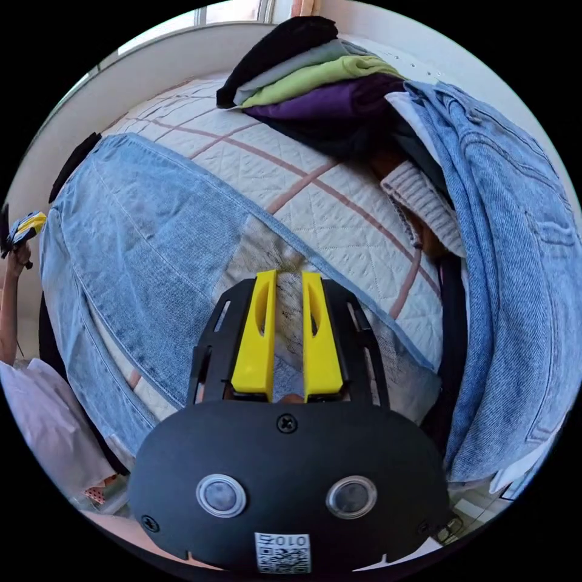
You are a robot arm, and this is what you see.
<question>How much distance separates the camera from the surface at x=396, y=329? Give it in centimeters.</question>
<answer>16.2 cm</answer>
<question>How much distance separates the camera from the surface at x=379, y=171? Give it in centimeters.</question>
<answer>18.4 cm</answer>
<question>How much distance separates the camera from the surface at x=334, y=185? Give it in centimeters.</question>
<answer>19.4 cm</answer>
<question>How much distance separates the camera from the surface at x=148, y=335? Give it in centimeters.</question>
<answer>12.8 cm</answer>
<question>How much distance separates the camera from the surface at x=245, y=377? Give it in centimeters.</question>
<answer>6.3 cm</answer>
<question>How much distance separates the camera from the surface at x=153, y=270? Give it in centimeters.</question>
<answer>14.0 cm</answer>
